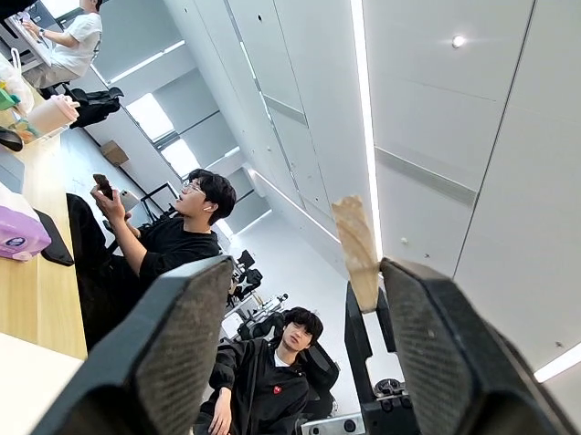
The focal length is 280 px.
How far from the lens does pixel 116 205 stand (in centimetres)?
108.1

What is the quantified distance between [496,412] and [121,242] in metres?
1.225

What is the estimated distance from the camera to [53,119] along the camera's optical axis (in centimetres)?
94.3

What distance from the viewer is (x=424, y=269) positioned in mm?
76

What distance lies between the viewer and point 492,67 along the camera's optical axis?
5.176 ft

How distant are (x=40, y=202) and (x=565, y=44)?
6.944 ft

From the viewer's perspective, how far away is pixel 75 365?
45.0 centimetres

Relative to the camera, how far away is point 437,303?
0.200 feet

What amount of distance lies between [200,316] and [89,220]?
116.3 centimetres

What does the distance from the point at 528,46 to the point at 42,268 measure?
2.112 metres

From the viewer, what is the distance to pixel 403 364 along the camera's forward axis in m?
0.084

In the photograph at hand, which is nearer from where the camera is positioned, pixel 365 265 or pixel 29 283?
pixel 365 265

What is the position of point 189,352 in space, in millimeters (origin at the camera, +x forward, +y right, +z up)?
(68, -25, -34)

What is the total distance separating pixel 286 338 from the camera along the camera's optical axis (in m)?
1.344

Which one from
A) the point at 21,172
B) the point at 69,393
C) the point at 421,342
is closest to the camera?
the point at 69,393

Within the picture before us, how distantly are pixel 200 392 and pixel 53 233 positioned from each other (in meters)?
0.811

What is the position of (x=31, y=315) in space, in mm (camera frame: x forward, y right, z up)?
(468, -436, -167)

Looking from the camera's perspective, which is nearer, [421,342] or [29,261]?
[421,342]

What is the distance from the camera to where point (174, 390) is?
6.2cm

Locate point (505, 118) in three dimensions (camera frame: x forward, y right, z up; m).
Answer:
(1.654, 1.283, 0.592)

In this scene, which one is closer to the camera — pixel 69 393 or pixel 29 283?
pixel 69 393

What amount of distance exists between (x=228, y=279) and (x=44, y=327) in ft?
1.878

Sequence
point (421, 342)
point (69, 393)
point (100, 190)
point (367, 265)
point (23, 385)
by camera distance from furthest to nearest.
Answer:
point (100, 190) → point (23, 385) → point (367, 265) → point (421, 342) → point (69, 393)
